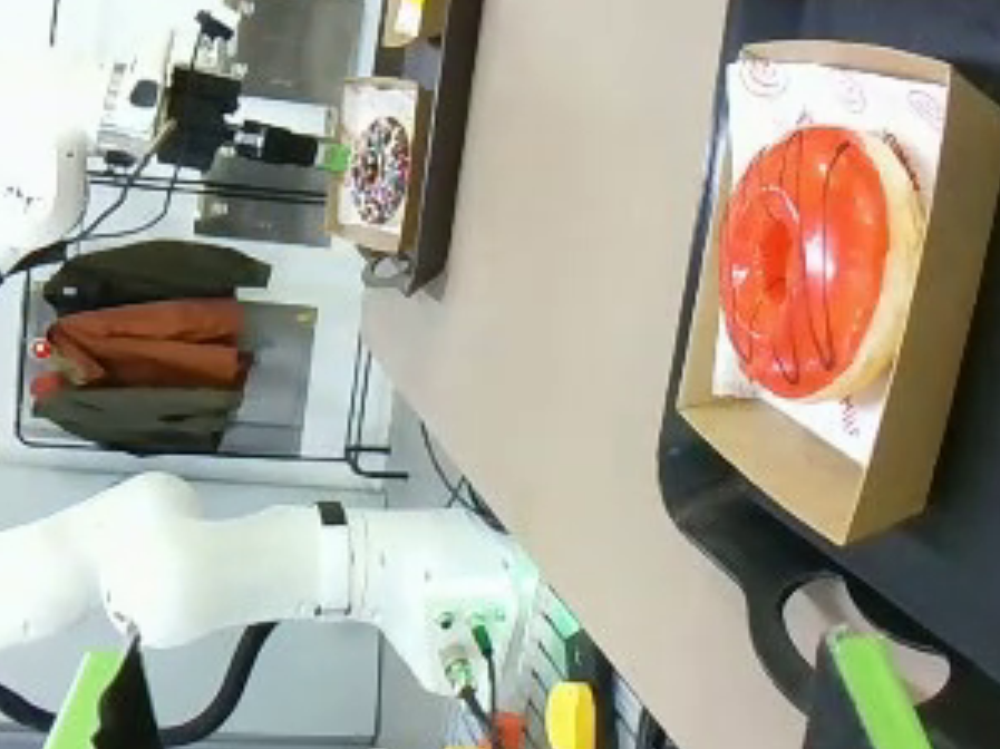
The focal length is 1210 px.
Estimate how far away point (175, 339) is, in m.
4.238
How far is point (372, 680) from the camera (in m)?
4.852
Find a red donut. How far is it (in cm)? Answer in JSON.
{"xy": [821, 239], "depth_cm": 37.6}
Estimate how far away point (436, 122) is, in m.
0.931
